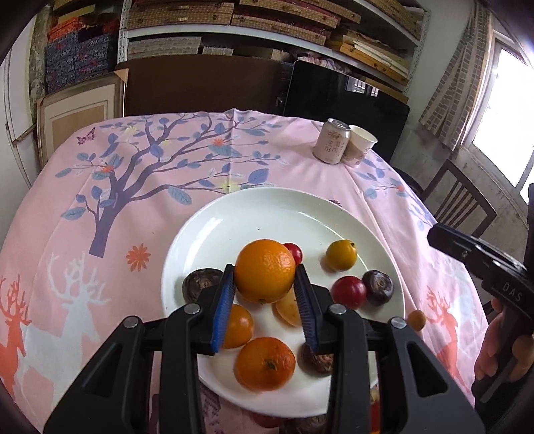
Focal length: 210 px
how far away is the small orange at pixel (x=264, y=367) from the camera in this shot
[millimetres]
114 mm
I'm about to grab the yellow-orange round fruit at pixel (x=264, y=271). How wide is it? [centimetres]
3 cm
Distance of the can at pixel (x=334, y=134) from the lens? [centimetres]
38 cm
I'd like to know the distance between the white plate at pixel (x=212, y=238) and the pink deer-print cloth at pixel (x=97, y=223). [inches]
7 in
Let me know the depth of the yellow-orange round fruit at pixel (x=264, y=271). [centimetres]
10 cm
